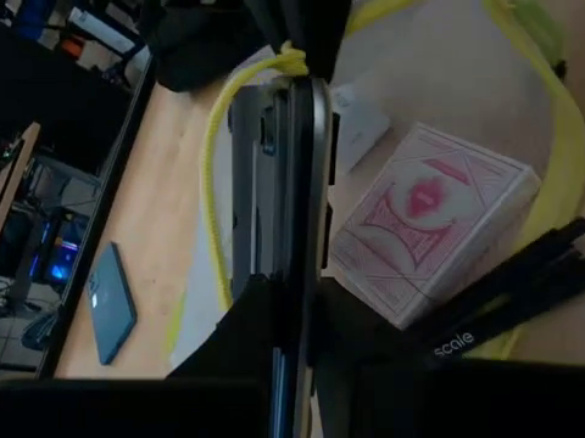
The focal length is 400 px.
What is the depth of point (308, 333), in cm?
7.9
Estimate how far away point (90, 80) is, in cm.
318.4
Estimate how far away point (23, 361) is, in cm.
252.9
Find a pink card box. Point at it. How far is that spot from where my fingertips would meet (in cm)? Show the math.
Where the fingertips would meet: pixel (277, 291), depth ≈ 11.0 cm
Pink card box: pixel (436, 219), depth ≈ 20.0 cm
Forward = object depth − fingertip depth = 20.0 − 11.0 = 9.0 cm
Right of the fingertips ≈ 9.0 cm
Down from the fingertips ≈ -2.1 cm
Total distance = √(forward² + right² + down²) = √(9.0² + 9.0² + (-2.1)²) = 12.9 cm
